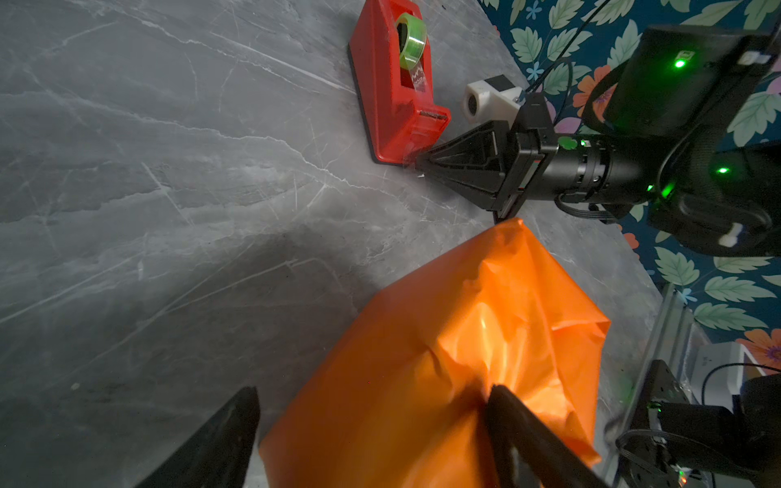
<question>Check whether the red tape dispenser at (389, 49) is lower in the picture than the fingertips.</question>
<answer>No</answer>
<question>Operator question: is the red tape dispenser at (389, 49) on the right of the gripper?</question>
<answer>Yes</answer>
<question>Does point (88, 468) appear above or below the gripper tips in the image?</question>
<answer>Below</answer>
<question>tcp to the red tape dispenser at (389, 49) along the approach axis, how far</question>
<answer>23.6cm</answer>
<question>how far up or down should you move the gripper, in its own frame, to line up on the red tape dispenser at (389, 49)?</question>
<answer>12.4cm up</answer>
